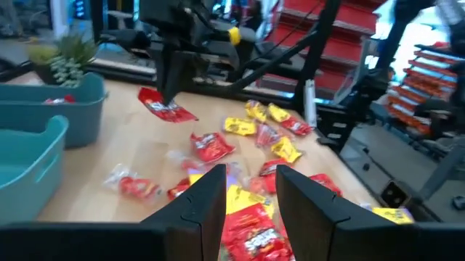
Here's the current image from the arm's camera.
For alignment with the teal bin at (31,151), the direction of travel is left.
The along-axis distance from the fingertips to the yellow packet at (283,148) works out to 34 centimeters.
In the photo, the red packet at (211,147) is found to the left of the gripper.
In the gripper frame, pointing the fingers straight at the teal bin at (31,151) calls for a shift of 26 centimeters to the left and 6 centimeters down.
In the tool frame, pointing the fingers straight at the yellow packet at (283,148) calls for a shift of 9 centimeters to the right and 14 centimeters down.
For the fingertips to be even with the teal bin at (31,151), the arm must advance 16 centimeters.
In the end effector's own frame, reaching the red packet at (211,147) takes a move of 5 centimeters to the left, 12 centimeters down and 30 centimeters forward.
